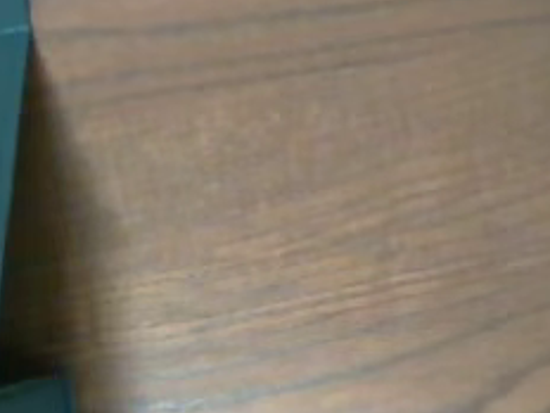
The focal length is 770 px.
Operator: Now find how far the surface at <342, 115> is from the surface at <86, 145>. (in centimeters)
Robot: 12.3 cm
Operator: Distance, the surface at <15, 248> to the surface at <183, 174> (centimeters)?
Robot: 8.7 cm
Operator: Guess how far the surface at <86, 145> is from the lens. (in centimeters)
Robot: 37.9 cm
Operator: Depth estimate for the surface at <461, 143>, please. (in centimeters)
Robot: 35.9 cm
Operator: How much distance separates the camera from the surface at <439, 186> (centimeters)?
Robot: 35.8 cm
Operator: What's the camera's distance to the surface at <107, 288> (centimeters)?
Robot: 37.1 cm
